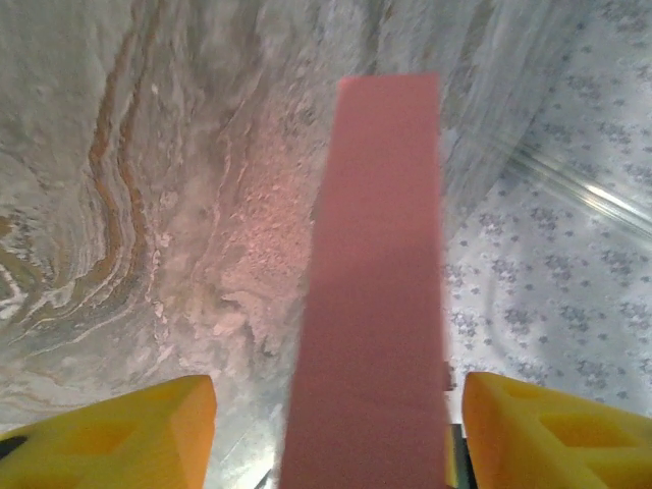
What is the depth value of the paper box at (372, 307)? Give it in centimetres. Answer: 8.2 cm.
Is it more than 100 cm from the camera to point (484, 222)? Answer: No.
In this picture, how far from the camera is point (354, 424)? Give it in centimetres. Answer: 7.0 cm.
